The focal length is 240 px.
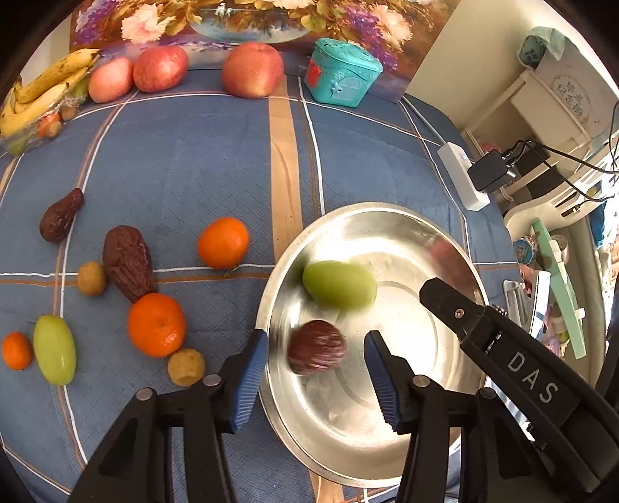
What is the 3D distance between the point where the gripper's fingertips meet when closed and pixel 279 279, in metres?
0.038

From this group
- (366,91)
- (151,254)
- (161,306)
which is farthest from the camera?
(366,91)

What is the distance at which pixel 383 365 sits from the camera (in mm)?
83

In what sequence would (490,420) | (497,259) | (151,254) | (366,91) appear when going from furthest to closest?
(497,259)
(366,91)
(151,254)
(490,420)

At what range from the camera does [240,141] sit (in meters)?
0.191

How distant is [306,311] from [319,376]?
0.049 metres

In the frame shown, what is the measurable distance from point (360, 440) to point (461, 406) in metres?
0.126

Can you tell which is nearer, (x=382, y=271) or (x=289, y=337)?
(x=289, y=337)

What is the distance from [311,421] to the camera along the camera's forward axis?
0.465 ft

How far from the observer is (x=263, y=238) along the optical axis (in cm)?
17.8

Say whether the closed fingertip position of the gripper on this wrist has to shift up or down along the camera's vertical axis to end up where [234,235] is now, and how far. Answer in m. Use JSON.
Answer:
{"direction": "up", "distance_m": 0.058}

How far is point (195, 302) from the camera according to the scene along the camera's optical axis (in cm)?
14.9

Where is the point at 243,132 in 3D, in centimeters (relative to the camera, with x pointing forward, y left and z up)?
(19.6, 6.9, 13.7)

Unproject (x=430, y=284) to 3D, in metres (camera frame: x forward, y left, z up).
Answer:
(0.129, -0.070, -0.007)

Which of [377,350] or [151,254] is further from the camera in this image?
[151,254]

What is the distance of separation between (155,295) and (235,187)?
0.108 meters

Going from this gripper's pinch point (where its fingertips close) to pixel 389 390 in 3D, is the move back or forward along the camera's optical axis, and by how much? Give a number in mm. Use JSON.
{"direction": "back", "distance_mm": 58}

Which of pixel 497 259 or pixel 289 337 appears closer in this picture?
pixel 289 337

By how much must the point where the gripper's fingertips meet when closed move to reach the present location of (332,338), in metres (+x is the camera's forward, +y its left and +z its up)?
(0.011, -0.012, -0.006)

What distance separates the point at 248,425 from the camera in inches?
5.26

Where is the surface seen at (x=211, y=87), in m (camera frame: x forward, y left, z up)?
(0.211, 0.128, 0.232)

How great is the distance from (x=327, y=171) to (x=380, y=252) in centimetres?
9.1

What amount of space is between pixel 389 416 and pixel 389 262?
160 mm

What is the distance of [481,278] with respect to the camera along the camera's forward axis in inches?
10.04

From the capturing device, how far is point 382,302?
0.196 m

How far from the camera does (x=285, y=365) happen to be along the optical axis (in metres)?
0.146

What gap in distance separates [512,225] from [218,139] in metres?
0.513
